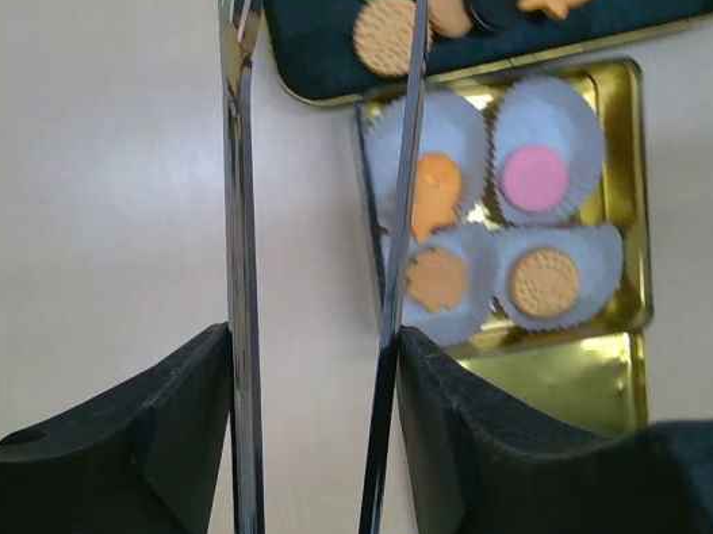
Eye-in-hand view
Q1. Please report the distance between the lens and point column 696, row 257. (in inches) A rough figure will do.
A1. approximately 16 in

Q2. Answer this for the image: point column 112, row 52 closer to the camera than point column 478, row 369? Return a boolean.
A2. true

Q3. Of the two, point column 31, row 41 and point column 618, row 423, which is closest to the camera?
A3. point column 31, row 41

